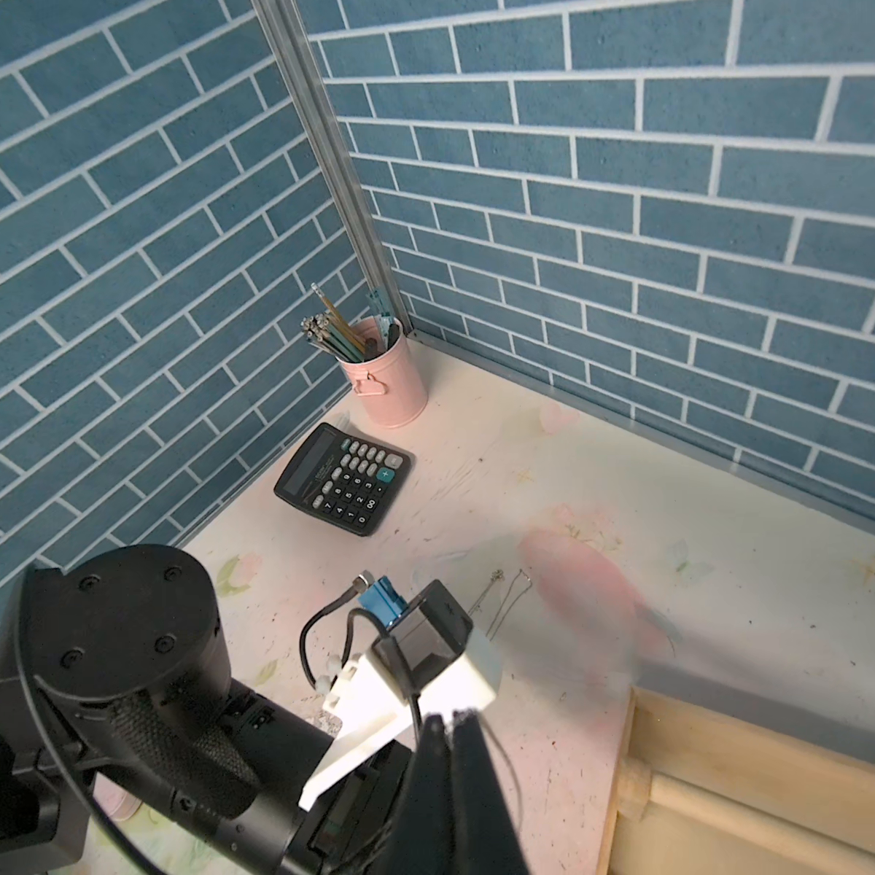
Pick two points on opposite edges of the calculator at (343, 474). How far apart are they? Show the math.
Physical span ≈ 11.6 cm
Opposite edges: (324, 519), (360, 438)
Span in the image = √((360 - 324)² + (519 - 438)²) = 89 px
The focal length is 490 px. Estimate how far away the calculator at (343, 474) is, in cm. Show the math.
Distance from the camera = focal length × physical span / span in the image = 490 × 11.6 / 89 = 63.9 cm
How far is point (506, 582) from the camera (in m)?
0.52
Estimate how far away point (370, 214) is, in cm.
72.5
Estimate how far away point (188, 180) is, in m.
0.57
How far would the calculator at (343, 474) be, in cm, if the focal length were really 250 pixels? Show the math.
Distance from the camera = focal length × physical span / span in the image = 250 × 11.6 / 89 = 32.6 cm
